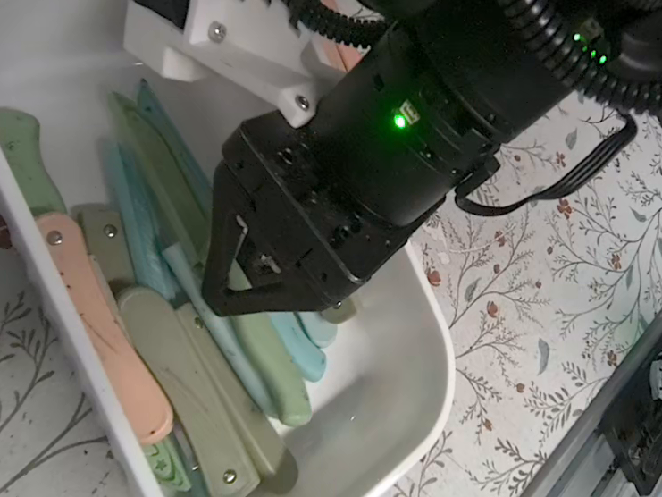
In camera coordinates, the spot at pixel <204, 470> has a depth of 269 mm.
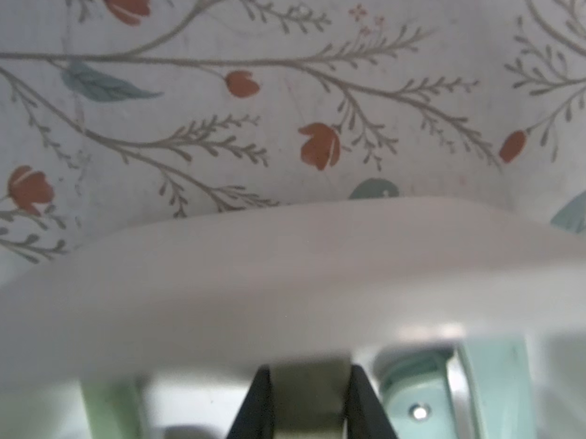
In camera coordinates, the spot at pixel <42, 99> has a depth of 81 mm.
